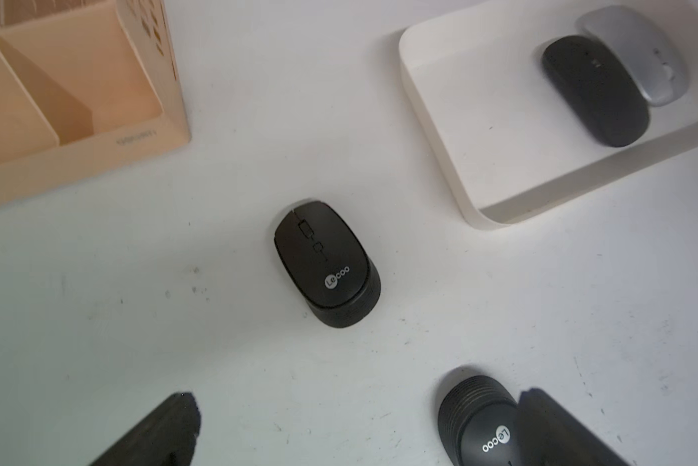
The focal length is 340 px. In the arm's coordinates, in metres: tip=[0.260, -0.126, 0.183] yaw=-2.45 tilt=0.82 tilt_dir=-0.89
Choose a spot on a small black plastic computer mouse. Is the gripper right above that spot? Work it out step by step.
Small black plastic computer mouse: at (480, 408)
Where the gripper would land: (359, 369)
Offset right in the image: about 0.079 m
Offset up in the image: about -0.022 m
Image right, in the arm's axes = (cos(yaw), sin(yaw)) = (cos(-2.45), sin(-2.45)) = (-0.770, -0.638)
Image up, in the arm's axes = (-sin(yaw), cos(yaw)) = (0.638, -0.770)
Move = offset right * image right + offset up * image up = 0.079 * (-0.770, -0.638) + (-0.022) * (0.638, -0.770) = (-0.075, -0.033) m
New position = tip + move = (0.260, -0.126) + (-0.075, -0.033) = (0.185, -0.159) m
Distance to move = sqrt((-0.075)^2 + (-0.033)^2) = 0.082 m
Lined up (within 0.02 m)? 0.082 >= 0.02, so no
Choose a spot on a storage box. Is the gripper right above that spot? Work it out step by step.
Storage box: at (33, 93)
Where the gripper would land: (359, 369)
Offset right in the image: about -0.239 m
Offset up in the image: about 0.181 m
Image right, in the arm's axes = (cos(yaw), sin(yaw)) = (cos(-2.45), sin(-2.45)) = (-0.770, -0.638)
Image up, in the arm's axes = (-sin(yaw), cos(yaw)) = (0.638, -0.770)
Move = offset right * image right + offset up * image up = -0.239 * (-0.770, -0.638) + 0.181 * (0.638, -0.770) = (0.300, 0.013) m
New position = tip + move = (0.260, -0.126) + (0.300, 0.013) = (0.560, -0.113) m
Distance to move = sqrt(0.300^2 + 0.013^2) = 0.300 m
Lined up (within 0.02 m)? 0.300 >= 0.02, so no
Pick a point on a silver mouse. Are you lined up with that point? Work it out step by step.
Silver mouse: at (639, 43)
Where the gripper would land: (359, 369)
Offset right in the image: about 0.272 m
Offset up in the image: about 0.268 m
Image right, in the arm's axes = (cos(yaw), sin(yaw)) = (cos(-2.45), sin(-2.45)) = (-0.770, -0.638)
Image up, in the arm's axes = (-sin(yaw), cos(yaw)) = (0.638, -0.770)
Move = offset right * image right + offset up * image up = 0.272 * (-0.770, -0.638) + 0.268 * (0.638, -0.770) = (-0.038, -0.380) m
New position = tip + move = (0.260, -0.126) + (-0.038, -0.380) = (0.222, -0.506) m
Distance to move = sqrt((-0.038)^2 + (-0.380)^2) = 0.382 m
Lined up (within 0.02 m)? 0.382 >= 0.02, so no
